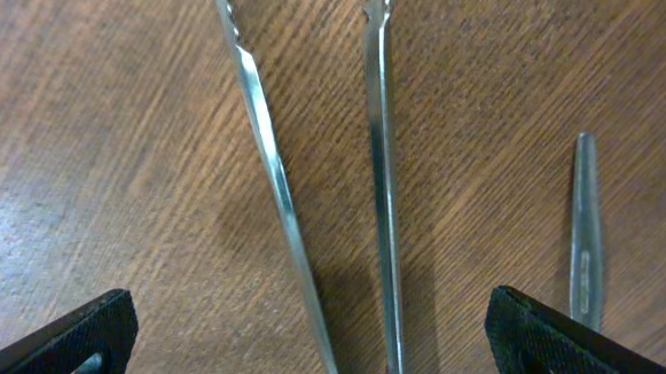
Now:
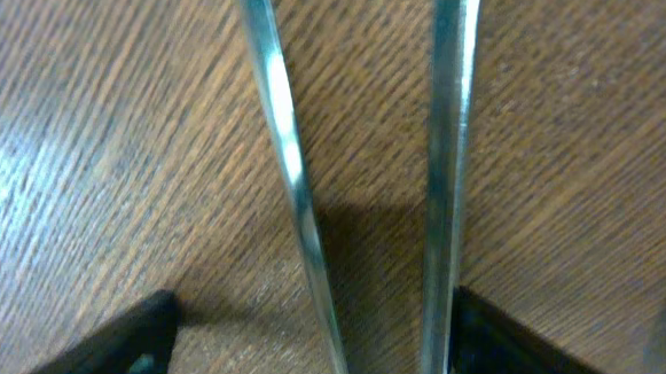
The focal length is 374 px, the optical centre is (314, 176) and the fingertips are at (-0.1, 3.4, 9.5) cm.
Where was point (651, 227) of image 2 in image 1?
[536, 208]
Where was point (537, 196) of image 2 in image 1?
[452, 189]
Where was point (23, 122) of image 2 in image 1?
[77, 156]
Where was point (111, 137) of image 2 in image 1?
[143, 163]
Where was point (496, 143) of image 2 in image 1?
[418, 153]
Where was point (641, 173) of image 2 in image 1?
[521, 168]
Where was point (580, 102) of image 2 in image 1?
[471, 122]
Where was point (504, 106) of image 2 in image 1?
[420, 127]
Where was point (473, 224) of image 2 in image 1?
[411, 212]
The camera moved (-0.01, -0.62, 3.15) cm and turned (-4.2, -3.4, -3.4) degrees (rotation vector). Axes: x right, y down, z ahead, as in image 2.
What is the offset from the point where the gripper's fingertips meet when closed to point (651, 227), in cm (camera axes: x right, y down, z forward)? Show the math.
In image 1: (536, 208)
Lens distortion: small
Corrected for the turn = (536, 208) rotated by (4.2, 3.4, 3.4) degrees = (564, 195)
Parallax in x = 564 - 651 = -87 px
Pixels from centre = 564 - 314 = 250 px
Depth = (focal length * move right - pixels from centre * move ahead) / parallax = (374 * (-0.01) - 250 * 3.15) / (-87) = (-3.74 - 787.5) / (-87) = -791.24 / (-87) = 9.1 cm
Right of the camera = (x - centre x) * depth / focal length = (651 - 314) * 9.1 / 374 = 8.2 cm
Down from the camera = (y - centre y) * depth / focal length = (227 - 176) * 9.1 / 374 = 1.2 cm
From the fingertips = (right, down, depth) - fingertips = (8.2, 1.2, 9.1) - (-0.1, 3.4, 9.5) = (8.3, -2.2, -0.4) cm
Between the fingers? no
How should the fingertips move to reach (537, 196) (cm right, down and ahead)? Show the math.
In image 1: (452, 189)
Lens distortion: small
Corrected for the turn = (452, 189) rotated by (4.2, 3.4, 3.4) degrees = (477, 171)
Parallax in x = 477 - 537 = -60 px
Pixels from centre = 477 - 314 = 163 px
Depth = (focal length * move right - pixels from centre * move ahead) / parallax = (374 * (-0.01) - 163 * 3.15) / (-60) = (-3.74 - 513.45) / (-60) = -517.19 / (-60) = 8.6 cm
Right of the camera = (x - centre x) * depth / focal length = (537 - 314) * 8.6 / 374 = 5.1 cm
Down from the camera = (y - centre y) * depth / focal length = (196 - 176) * 8.6 / 374 = 0.5 cm
From the fingertips = (right, down, depth) - fingertips = (5.1, 0.5, 8.6) - (-0.1, 3.4, 9.5) = (5.2, -2.9, -0.9) cm
Between the fingers? no
